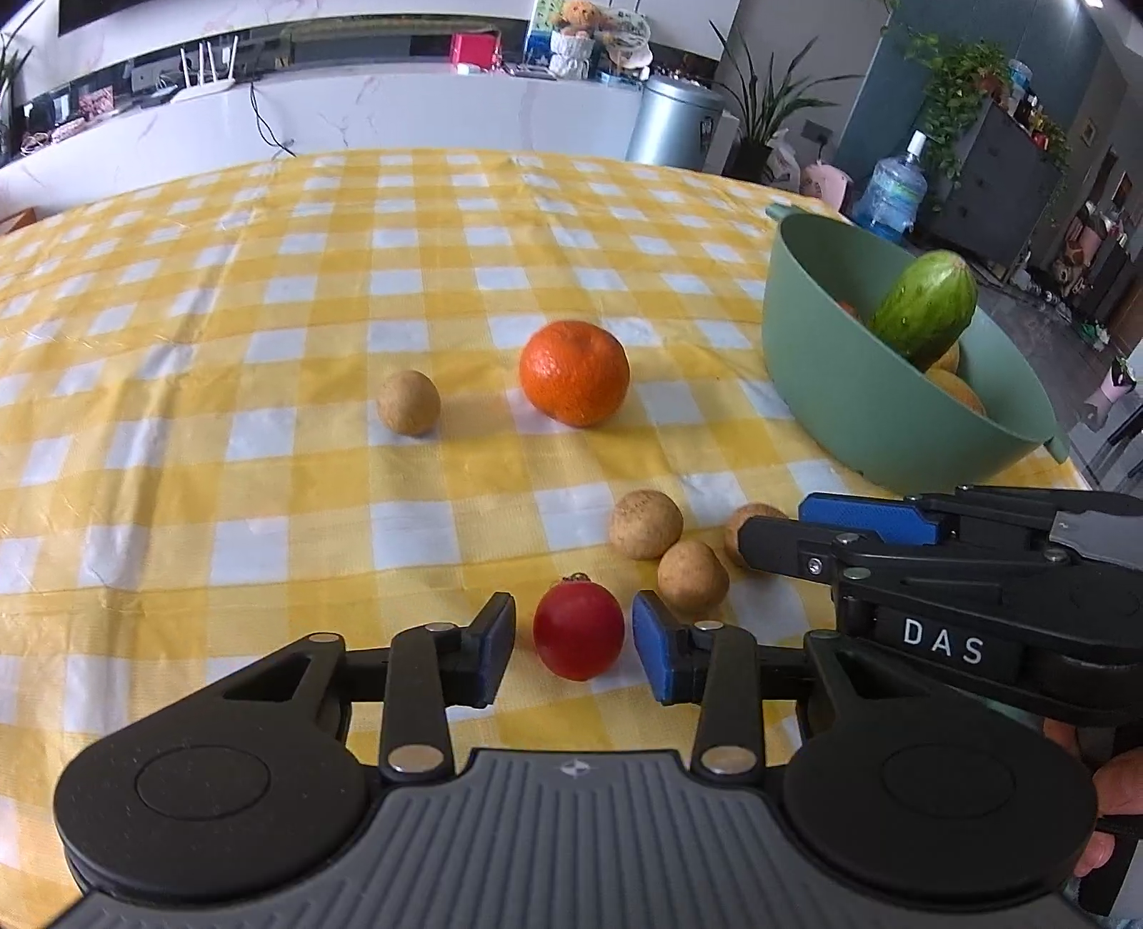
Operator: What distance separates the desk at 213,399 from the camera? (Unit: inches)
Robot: about 7.9 in
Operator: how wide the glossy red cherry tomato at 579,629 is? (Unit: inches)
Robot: about 1.2 in
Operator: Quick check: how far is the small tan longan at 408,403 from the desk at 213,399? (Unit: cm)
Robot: about 10.1 cm
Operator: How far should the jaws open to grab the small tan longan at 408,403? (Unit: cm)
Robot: about 2.6 cm
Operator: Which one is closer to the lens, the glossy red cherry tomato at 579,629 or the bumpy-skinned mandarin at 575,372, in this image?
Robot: the glossy red cherry tomato
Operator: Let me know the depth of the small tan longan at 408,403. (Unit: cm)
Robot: about 19.9 cm
